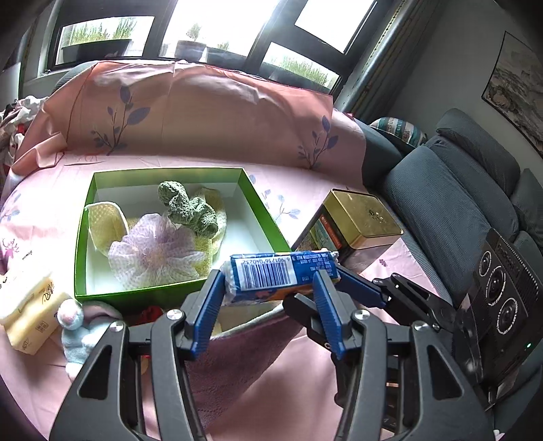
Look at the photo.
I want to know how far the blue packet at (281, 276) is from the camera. About 11.4 cm.
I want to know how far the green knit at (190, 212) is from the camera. About 22.9 cm.
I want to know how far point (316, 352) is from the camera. About 25.1 cm.
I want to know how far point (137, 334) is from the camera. About 6.4 cm.
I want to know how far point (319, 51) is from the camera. About 97.4 cm.
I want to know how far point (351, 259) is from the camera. About 27.7 cm.
